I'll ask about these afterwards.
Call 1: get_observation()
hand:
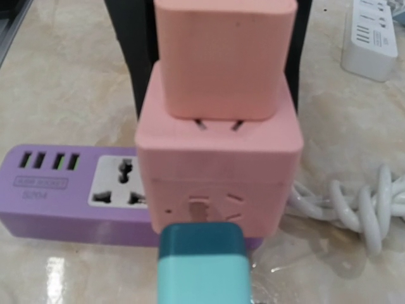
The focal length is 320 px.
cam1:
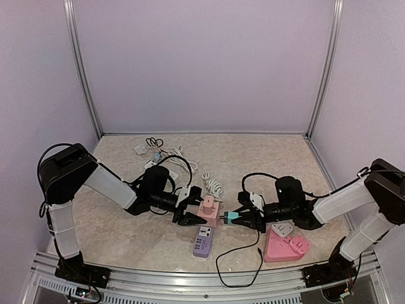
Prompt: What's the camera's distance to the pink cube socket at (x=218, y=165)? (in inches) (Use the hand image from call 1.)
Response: 4.4 inches.

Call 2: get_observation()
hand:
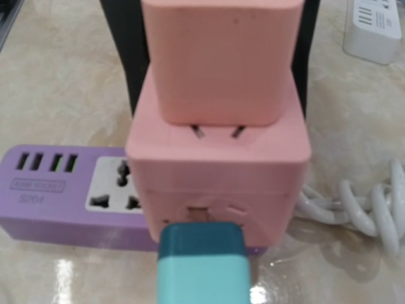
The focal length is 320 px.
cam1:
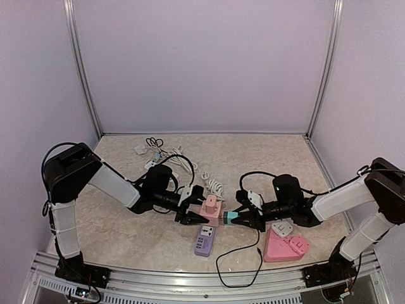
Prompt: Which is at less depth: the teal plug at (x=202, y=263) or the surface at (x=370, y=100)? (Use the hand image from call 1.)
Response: The teal plug at (x=202, y=263).

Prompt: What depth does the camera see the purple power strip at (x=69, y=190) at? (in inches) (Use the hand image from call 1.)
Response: 6.6 inches.

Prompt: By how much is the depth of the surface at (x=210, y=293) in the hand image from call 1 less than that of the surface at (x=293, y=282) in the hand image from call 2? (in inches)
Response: 3.2 inches.

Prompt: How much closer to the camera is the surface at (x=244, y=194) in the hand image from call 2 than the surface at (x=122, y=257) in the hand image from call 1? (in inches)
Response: 2.7 inches.

